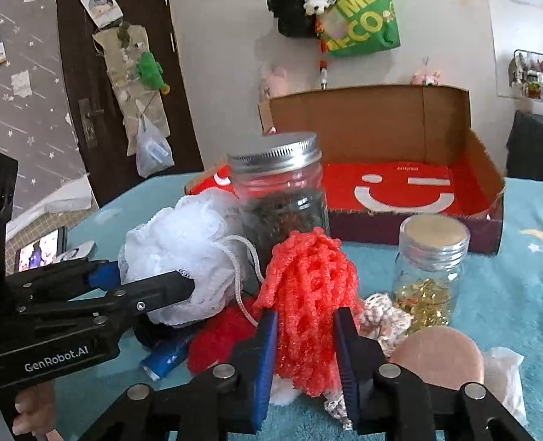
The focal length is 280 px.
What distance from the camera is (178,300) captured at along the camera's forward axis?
0.153 m

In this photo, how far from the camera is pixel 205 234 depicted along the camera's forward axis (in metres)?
0.169

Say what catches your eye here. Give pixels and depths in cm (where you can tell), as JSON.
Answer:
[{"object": "pink round sponge", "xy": [439, 355], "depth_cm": 11.4}, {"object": "red foam net", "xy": [306, 291]}, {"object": "tall lidded jar", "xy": [281, 198], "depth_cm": 16.0}, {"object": "blue tube", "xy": [166, 358], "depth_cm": 17.6}]

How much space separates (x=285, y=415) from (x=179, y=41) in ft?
6.522

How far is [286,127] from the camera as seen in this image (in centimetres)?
52.2

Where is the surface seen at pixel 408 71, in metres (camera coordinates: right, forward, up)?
(0.589, 1.044, 0.690)

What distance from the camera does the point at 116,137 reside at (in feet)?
4.263

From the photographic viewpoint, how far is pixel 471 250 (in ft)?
0.704

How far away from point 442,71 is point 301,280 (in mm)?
1309

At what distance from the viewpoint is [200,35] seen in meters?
1.436

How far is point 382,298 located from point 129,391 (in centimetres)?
13.6

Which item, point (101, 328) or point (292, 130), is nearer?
point (101, 328)

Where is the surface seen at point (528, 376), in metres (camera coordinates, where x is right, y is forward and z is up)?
(0.154, 0.098, -0.093)

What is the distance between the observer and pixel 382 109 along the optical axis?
422 millimetres

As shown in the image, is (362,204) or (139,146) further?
(139,146)

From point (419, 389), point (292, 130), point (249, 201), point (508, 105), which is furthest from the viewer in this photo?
point (508, 105)

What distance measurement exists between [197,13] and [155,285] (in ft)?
6.043

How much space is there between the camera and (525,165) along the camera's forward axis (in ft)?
2.495
